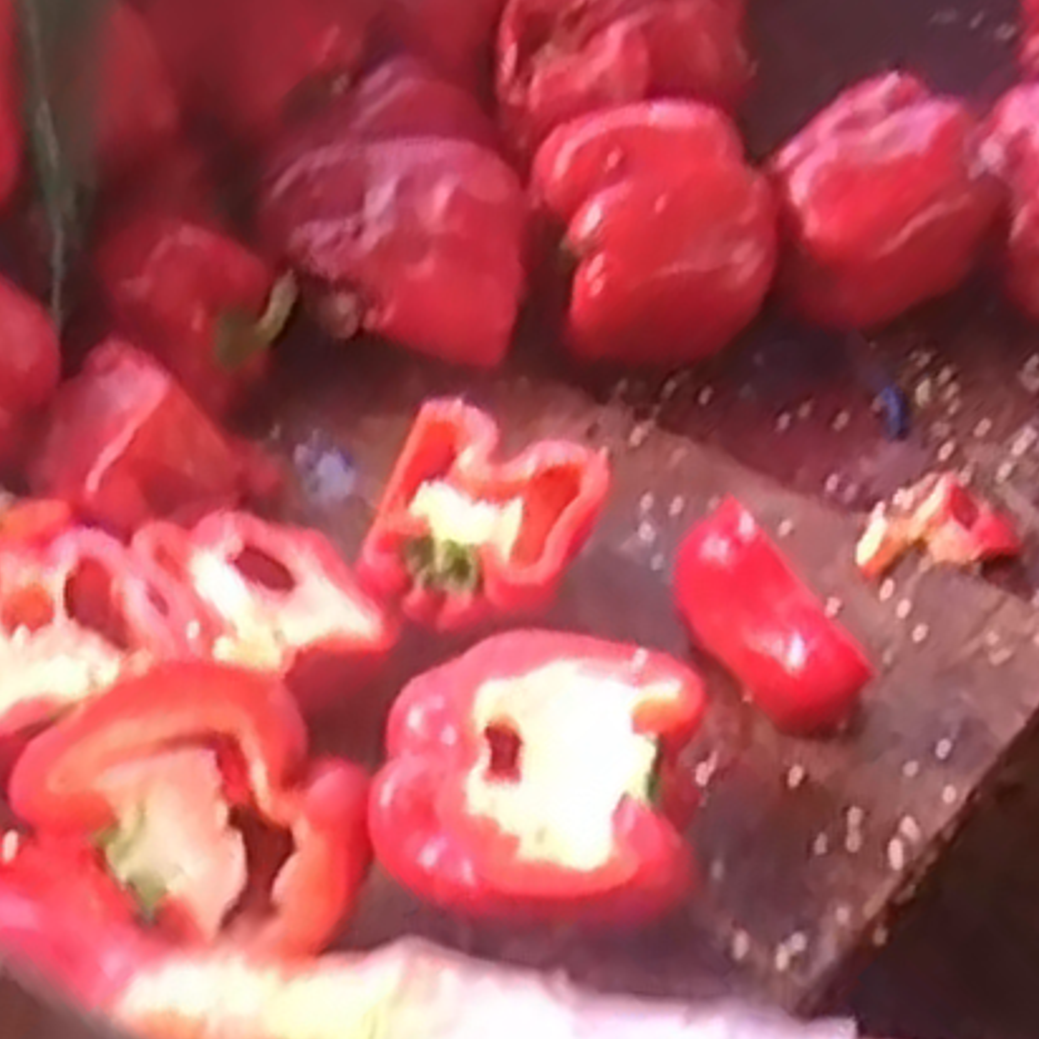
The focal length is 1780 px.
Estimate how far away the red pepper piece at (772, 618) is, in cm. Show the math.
Opposite edges: (685, 534), (845, 726)
Physical span ≈ 8.0 cm
Span in the image = √((845 - 685)² + (726 - 534)²) = 250 px
Depth = focal length · physical span / span in the image = 1780 · 8.0 / 250 = 57.0 cm
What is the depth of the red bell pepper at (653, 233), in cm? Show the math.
Opposite edges: (653, 99), (653, 366)
Physical span ≈ 10.5 cm
Span in the image = 366 - 99 = 267 px
Depth = focal length · physical span / span in the image = 1780 · 10.5 / 267 = 70.0 cm
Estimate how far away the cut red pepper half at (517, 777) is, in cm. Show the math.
Opposite edges: (368, 796), (677, 798)
Physical span ≈ 9.0 cm
Span in the image = √((677 - 368)² + (798 - 796)²) = 309 px
Depth = focal length · physical span / span in the image = 1780 · 9.0 / 309 = 51.8 cm
